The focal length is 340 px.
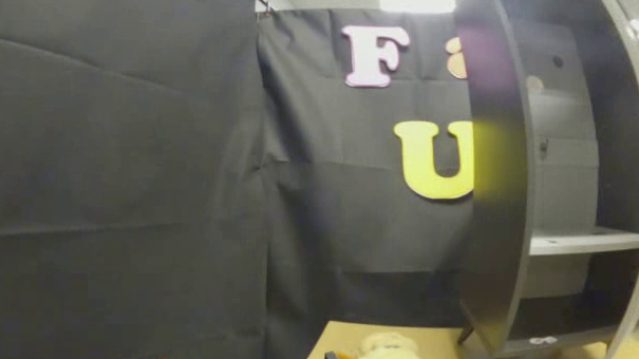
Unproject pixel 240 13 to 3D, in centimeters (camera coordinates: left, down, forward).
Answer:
(30.0, -82.0, 127.1)

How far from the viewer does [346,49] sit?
4.645 ft

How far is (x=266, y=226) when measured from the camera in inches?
48.88

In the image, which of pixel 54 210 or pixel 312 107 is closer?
pixel 54 210

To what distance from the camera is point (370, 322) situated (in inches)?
45.24

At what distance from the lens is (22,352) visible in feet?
1.19

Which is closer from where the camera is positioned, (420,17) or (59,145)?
(59,145)

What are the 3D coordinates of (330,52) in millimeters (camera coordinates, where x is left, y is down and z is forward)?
(-71, -638, 1415)

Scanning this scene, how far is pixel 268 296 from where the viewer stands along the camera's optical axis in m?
1.20

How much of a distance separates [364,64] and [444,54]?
390 mm

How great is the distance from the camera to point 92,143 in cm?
59.3

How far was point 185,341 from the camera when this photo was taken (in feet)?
2.59

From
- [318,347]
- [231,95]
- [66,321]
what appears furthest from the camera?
[231,95]

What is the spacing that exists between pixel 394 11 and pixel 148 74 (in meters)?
1.26

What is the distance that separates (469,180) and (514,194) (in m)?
0.77

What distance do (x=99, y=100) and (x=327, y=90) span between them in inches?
36.85

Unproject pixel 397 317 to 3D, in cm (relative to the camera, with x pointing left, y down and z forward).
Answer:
(-31.6, 56.8, 114.5)

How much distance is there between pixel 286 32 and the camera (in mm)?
1453

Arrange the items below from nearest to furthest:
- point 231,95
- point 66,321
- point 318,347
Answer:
point 66,321, point 318,347, point 231,95

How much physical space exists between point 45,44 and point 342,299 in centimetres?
125.5

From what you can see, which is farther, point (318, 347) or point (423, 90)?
point (423, 90)

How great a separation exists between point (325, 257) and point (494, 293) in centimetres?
72.7

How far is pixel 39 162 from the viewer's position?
1.536 feet
